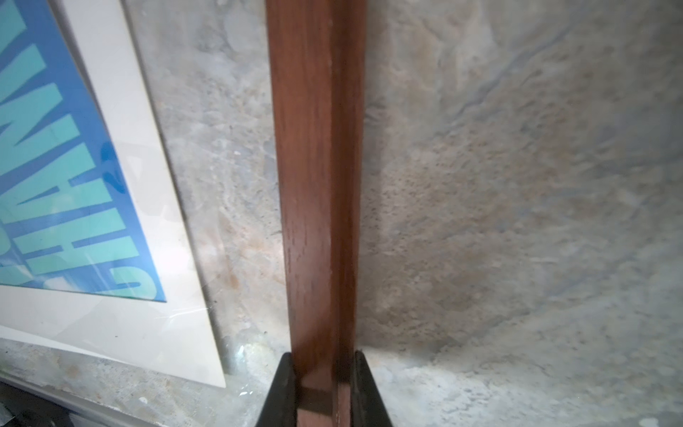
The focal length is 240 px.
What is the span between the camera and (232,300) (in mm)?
119

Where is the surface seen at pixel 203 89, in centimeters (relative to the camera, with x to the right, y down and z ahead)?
(-4.6, -4.8, 8.8)

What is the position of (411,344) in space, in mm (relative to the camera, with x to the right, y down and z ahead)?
(34, 44, 99)

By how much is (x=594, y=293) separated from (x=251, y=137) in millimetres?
124

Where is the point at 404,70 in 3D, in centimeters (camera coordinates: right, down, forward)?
(2.2, -4.3, 6.9)

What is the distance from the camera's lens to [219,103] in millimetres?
88

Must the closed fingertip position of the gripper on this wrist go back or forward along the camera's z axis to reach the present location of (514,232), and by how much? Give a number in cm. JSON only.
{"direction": "back", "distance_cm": 1.9}

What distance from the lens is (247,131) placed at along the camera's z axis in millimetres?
89

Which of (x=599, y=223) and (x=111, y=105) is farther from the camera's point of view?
(x=111, y=105)

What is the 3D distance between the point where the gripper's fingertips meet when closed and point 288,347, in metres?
0.032

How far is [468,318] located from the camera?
0.089 metres

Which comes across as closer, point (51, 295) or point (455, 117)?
point (455, 117)

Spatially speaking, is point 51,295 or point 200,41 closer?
point 200,41

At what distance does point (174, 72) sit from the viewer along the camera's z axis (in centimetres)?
8.8

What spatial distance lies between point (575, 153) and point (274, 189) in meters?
0.093

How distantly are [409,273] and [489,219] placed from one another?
0.101 ft

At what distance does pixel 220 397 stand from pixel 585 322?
0.183 meters

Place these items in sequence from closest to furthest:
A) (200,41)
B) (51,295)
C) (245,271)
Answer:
(200,41), (245,271), (51,295)

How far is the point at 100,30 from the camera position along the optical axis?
9.0cm

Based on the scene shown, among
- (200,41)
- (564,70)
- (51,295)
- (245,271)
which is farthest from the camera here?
(51,295)

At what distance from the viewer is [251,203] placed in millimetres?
98

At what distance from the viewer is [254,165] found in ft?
0.303

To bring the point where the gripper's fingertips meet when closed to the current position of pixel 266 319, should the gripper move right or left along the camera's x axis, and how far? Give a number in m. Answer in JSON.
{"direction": "left", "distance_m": 0.029}

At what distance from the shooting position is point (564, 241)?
0.237ft

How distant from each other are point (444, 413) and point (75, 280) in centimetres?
22.0

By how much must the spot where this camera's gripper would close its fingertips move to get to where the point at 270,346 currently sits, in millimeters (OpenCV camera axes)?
(-29, 5, 28)

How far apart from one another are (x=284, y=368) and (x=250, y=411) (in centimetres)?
9.2
